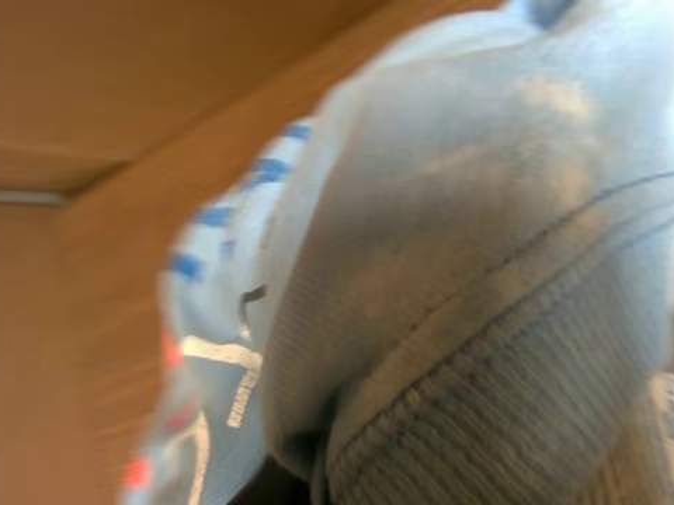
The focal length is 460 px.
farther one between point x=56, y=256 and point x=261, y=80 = point x=56, y=256
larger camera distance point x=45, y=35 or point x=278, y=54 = point x=278, y=54
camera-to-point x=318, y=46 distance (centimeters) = 30.3
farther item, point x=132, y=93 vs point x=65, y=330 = point x=65, y=330
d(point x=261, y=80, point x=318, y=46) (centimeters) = 4.6
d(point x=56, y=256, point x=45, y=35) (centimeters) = 26.1
